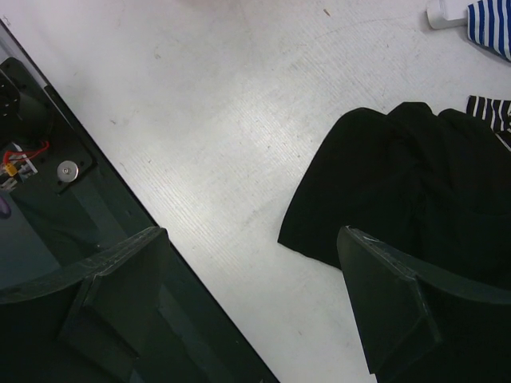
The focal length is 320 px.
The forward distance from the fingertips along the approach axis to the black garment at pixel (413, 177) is 0.16 m.
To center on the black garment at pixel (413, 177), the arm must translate right.
